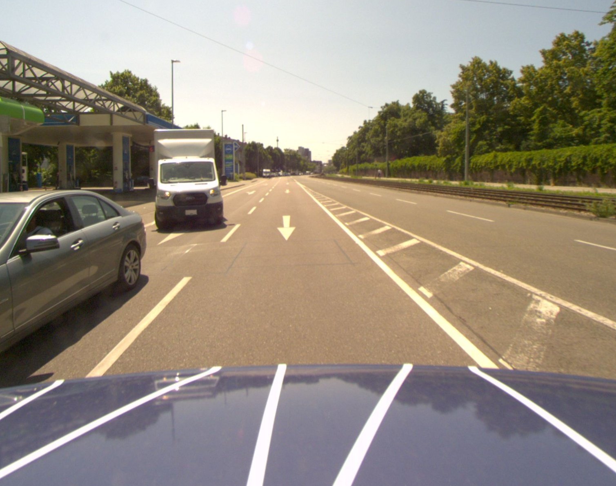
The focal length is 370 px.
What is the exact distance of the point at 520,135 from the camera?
4153 cm

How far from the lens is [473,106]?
45530 mm

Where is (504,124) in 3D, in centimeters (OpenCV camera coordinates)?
(2179, -1338, 4141)

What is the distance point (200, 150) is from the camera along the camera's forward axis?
1257 centimetres

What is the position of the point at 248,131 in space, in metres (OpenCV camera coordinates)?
(-12.79, -23.61, 75.49)

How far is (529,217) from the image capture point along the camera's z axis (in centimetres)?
1333

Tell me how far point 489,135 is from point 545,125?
337 inches

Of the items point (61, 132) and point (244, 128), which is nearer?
point (61, 132)

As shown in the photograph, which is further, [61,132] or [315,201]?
[61,132]

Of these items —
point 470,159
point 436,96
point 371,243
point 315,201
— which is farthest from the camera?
point 436,96

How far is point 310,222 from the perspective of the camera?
1217 cm

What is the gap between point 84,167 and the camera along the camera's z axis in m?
60.7

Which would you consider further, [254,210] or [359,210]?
[254,210]

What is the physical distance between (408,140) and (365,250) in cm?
6713

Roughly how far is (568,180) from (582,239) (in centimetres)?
2430

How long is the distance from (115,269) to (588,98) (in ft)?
143

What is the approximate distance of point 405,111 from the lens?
70980 mm

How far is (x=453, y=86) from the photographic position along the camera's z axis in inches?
1845

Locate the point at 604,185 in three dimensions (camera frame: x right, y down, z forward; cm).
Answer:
(1969, -402, 2596)

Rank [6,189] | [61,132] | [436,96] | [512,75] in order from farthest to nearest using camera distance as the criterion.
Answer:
[436,96] > [512,75] > [61,132] > [6,189]

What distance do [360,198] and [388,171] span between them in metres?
53.6

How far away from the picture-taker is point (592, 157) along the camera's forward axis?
2627 cm

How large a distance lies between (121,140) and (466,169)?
35.9m
